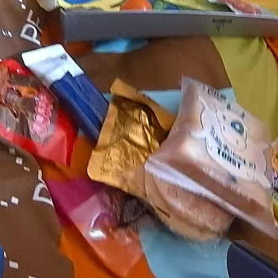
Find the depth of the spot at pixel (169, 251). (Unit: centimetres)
approx. 22.1 cm
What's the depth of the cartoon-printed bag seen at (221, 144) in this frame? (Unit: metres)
approx. 0.246 m
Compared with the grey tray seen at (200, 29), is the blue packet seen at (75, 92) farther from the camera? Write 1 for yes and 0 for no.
0
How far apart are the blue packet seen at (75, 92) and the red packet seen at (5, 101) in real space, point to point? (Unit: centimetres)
approx. 5.7 cm
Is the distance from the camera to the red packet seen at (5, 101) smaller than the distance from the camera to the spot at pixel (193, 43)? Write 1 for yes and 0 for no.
1
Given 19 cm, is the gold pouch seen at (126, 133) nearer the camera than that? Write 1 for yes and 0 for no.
0
